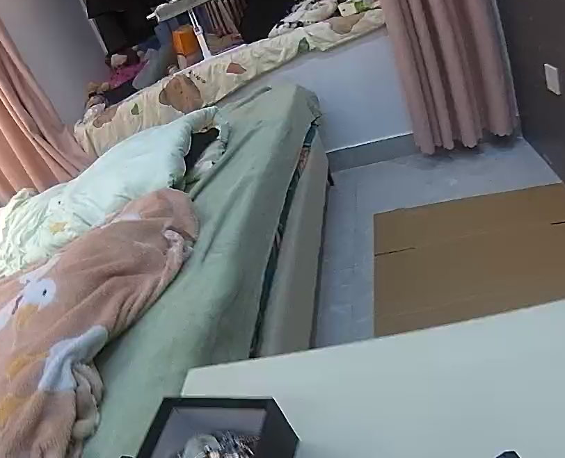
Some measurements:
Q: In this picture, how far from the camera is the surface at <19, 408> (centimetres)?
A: ~39.3 centimetres
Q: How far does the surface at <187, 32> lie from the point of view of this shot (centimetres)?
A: ~176.8 centimetres
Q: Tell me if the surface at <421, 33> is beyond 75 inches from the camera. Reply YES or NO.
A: NO
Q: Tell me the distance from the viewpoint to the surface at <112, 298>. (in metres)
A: ~0.580 metres
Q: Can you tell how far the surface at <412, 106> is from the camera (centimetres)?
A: ~155.3 centimetres
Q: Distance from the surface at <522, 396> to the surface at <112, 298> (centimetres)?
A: ~53.2 centimetres
